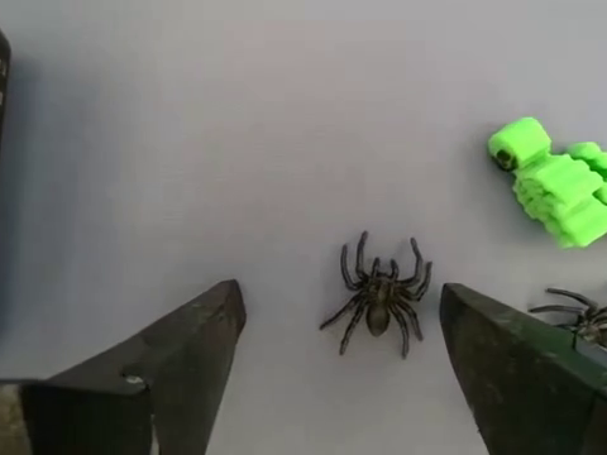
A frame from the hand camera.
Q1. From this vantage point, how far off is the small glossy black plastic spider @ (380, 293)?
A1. 10.6 cm

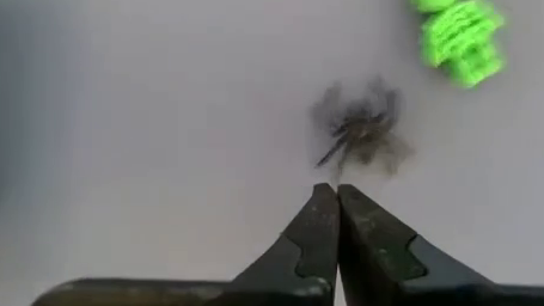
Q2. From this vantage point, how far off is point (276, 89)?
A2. 11.9 cm

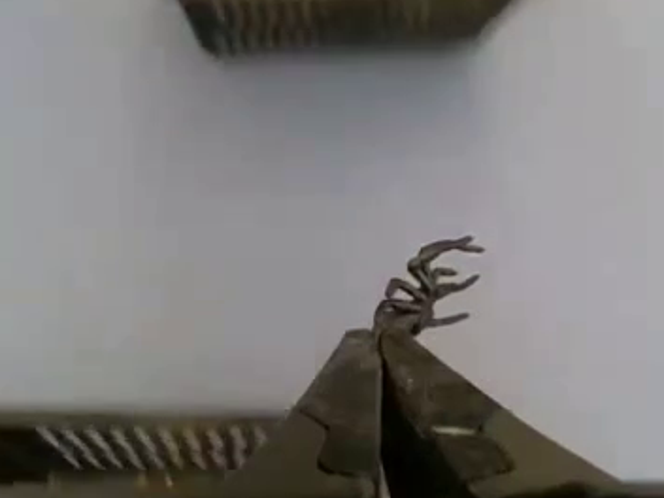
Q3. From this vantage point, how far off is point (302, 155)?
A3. 26.6 cm

